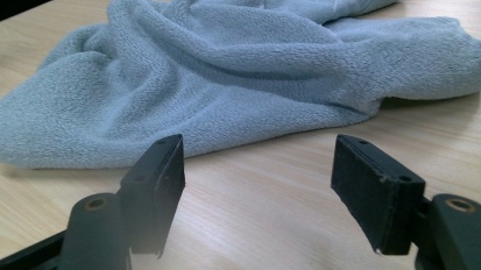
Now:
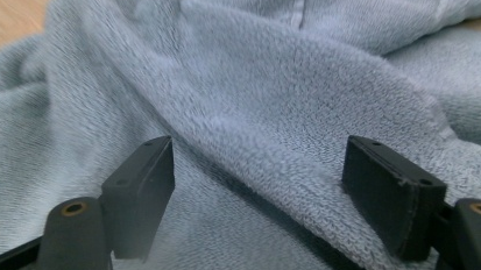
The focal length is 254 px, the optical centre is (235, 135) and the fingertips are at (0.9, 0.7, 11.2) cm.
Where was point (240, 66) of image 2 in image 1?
[233, 32]
